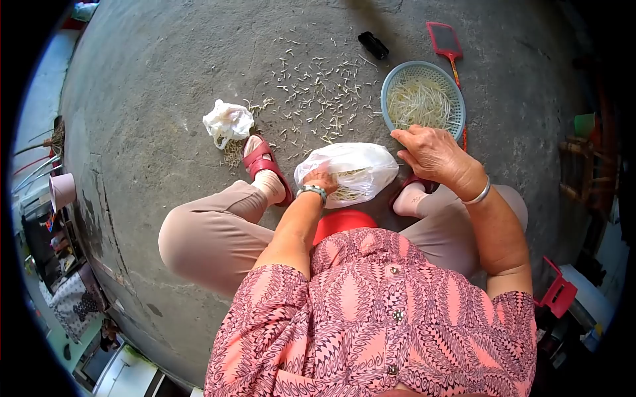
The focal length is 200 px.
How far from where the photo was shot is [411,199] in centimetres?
58.5

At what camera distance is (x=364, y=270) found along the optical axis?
0.24m

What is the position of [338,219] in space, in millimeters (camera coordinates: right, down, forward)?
(44, 83, 663)

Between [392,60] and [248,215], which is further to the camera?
[392,60]

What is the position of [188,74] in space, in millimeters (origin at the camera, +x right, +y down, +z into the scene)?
(-556, -488, 580)

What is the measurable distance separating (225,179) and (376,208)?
56.1cm

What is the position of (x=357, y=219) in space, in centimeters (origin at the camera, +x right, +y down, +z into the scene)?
(10.5, 8.3, 64.9)

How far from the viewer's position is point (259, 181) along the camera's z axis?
55.9 cm

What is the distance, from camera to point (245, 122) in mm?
597

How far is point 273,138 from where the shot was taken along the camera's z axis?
0.64 m

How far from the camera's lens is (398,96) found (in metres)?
0.56

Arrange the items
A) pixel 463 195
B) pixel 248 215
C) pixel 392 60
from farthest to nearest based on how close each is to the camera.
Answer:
pixel 392 60, pixel 248 215, pixel 463 195

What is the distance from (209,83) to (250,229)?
0.62 metres

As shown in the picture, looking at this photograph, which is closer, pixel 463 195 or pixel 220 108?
pixel 463 195

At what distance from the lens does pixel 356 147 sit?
1.910ft

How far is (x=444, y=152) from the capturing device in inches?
9.73

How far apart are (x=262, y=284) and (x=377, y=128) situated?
57.5 cm

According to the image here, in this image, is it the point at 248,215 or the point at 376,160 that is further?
the point at 376,160

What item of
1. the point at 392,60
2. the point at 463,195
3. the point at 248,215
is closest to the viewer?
the point at 463,195

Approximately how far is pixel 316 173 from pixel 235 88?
17.11 inches

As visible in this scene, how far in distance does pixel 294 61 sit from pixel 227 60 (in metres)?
0.26

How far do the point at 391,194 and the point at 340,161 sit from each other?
0.24m

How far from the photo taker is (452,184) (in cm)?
24.0
